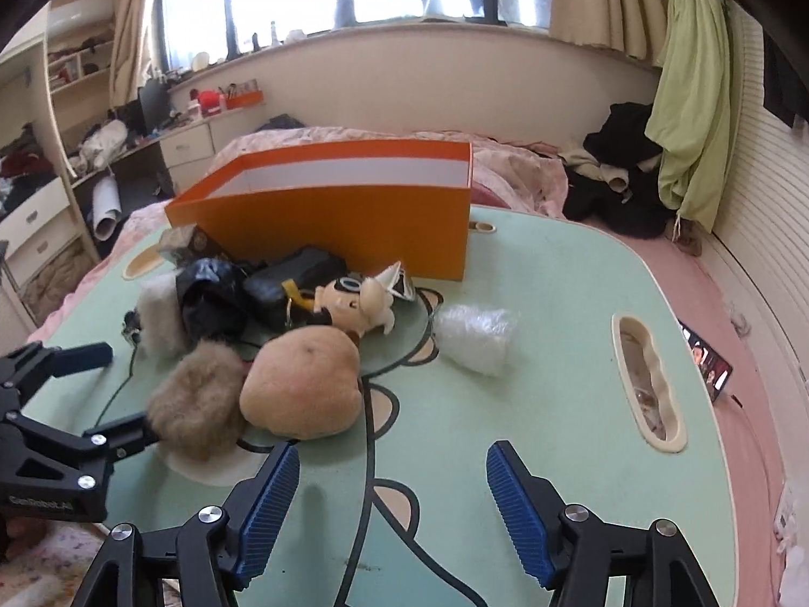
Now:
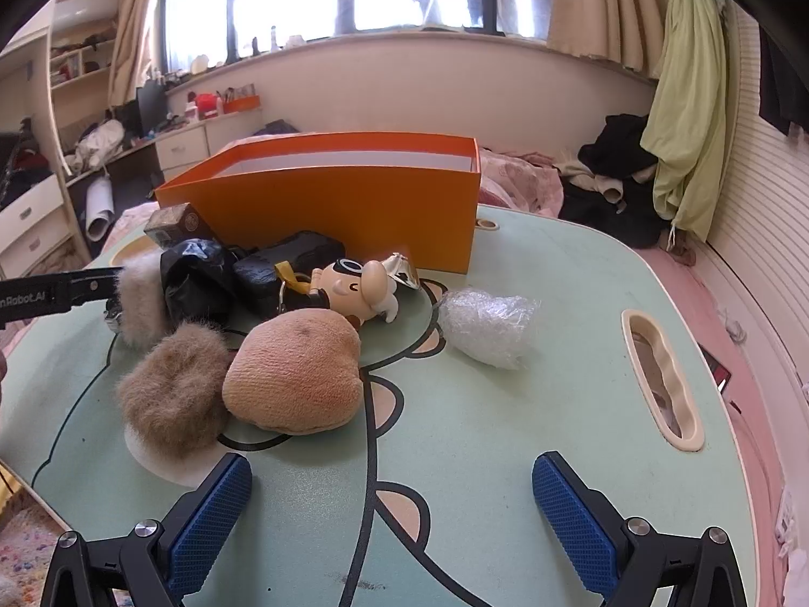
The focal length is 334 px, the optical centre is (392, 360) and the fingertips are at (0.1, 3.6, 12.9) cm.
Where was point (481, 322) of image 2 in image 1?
[467, 335]
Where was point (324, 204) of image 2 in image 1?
[324, 221]
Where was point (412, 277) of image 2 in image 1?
[409, 288]
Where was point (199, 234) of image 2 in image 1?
[209, 252]
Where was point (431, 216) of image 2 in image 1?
[425, 230]
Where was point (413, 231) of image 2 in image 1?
[410, 244]
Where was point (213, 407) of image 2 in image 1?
[232, 416]
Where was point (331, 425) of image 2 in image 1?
[334, 430]
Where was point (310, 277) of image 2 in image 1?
[314, 294]
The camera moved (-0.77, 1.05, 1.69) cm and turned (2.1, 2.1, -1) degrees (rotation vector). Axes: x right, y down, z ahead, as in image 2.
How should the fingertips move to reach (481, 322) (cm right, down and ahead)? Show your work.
Match in image 1: (467, 335)
Lens distortion: small
With the camera's turn undone = (467, 335) rotated by (-2.1, -2.1, 1) degrees = (454, 349)
Shift in x = 454 − 481 = -27 px
Pixels from centre = 454 − 392 = 62 px
Depth = (focal length × move right − pixels from centre × move ahead) / shift = (334 × (-0.77) − 62 × 1.69) / (-27) = (-257.18 − 104.78) / (-27) = -361.96 / (-27) = 13.4 cm
Right of the camera = (x − centre x) × depth / focal length = (481 − 392) × 13.4 / 334 = 3.6 cm
Down from the camera = (y − centre y) × depth / focal length = (322 − 360) × 13.4 / 334 = -1.5 cm
Offset = (right, down, depth) − fingertips = (3.6, -1.5, 13.4) − (0.1, 3.6, 12.9) = (3.5, -5.1, 0.5) cm
Between the fingers? no
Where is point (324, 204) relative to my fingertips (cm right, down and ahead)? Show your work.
Match in image 1: (324, 221)
Lens distortion: too large to triangulate
Estimated depth ≈ 18.1 cm
Right of the camera ≈ -4.1 cm
Down from the camera ≈ -9.3 cm
Offset = (right, down, depth) − fingertips = (-4.1, -9.3, 18.1) − (0.1, 3.6, 12.9) = (-4.2, -12.9, 5.2) cm
Between the fingers? no
